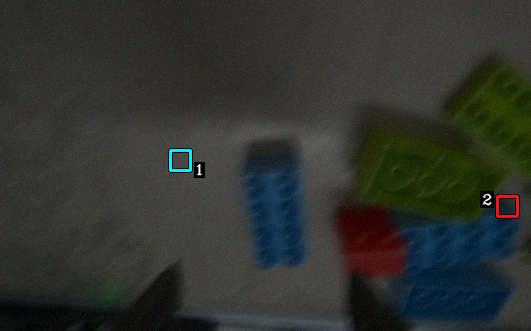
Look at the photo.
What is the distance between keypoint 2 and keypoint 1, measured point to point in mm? 187 millimeters.
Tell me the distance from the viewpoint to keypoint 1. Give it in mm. 152 millimeters.
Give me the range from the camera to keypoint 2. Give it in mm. 144 millimeters.
